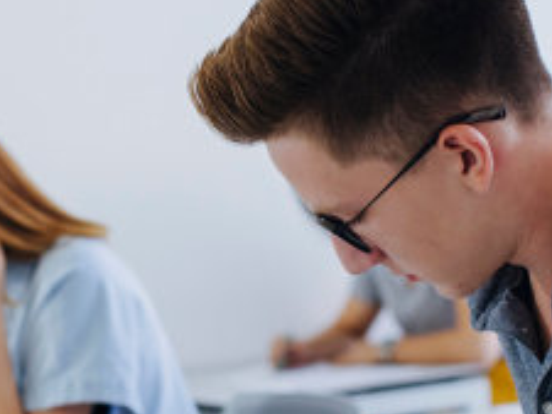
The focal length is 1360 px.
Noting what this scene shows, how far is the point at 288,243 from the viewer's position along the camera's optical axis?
4.21 m

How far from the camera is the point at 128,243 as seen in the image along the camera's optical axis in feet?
12.9

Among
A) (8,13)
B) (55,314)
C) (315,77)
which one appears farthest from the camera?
(8,13)

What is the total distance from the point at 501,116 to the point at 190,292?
10.1ft

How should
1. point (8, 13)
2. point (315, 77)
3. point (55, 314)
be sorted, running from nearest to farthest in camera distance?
point (315, 77), point (55, 314), point (8, 13)

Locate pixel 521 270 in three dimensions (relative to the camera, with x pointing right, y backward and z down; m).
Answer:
(0.20, -1.14, 0.05)

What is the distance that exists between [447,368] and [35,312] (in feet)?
5.15

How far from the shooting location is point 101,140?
3909mm

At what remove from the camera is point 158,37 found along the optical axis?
13.2 feet

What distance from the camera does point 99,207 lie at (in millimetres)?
3899

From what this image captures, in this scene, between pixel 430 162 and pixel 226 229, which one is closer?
pixel 430 162

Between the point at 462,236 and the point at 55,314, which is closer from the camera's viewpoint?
the point at 462,236

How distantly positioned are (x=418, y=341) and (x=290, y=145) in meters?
2.52

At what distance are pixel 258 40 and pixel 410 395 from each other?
7.32 feet

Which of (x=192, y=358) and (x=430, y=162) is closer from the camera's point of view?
(x=430, y=162)

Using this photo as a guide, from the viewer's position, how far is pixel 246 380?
3.53 metres

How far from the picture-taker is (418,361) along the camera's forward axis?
348 centimetres

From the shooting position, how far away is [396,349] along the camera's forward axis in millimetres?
3559

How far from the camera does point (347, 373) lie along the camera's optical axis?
3.46 metres

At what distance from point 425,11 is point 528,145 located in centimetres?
13

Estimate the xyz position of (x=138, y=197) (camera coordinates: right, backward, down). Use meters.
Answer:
(-0.40, -3.96, -0.03)

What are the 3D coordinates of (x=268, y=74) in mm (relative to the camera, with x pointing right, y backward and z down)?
(-6, -995, -96)

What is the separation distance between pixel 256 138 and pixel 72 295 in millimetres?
991
